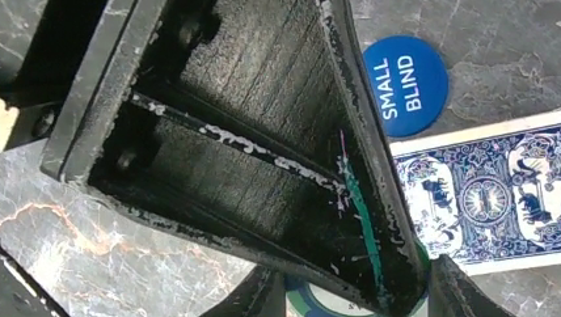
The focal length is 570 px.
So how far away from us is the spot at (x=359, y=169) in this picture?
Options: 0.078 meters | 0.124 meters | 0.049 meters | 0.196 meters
0.124 meters
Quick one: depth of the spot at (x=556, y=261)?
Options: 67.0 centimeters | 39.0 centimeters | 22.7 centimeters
22.7 centimeters
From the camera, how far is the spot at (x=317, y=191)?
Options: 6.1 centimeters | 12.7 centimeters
12.7 centimeters
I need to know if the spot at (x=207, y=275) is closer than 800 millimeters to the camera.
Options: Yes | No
Yes
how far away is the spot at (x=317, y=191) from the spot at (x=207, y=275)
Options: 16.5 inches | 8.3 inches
8.3 inches
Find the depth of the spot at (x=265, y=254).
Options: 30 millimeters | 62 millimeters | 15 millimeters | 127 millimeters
127 millimeters
